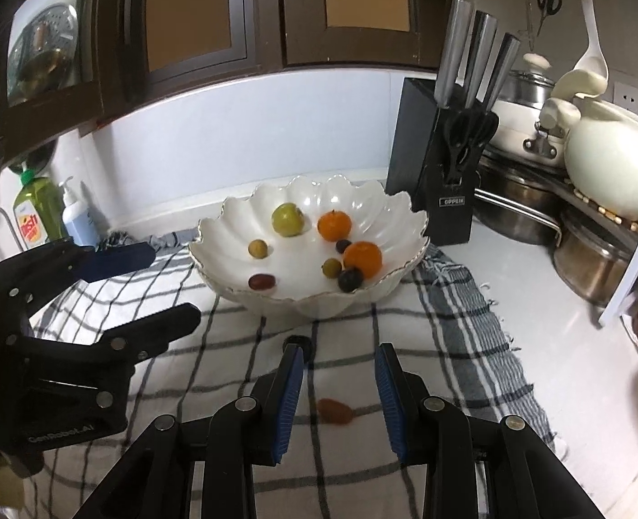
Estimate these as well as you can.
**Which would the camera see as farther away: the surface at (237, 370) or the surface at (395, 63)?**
The surface at (395, 63)

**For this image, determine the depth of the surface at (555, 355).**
About 0.201 m

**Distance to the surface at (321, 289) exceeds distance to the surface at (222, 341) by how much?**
About 0.042 m

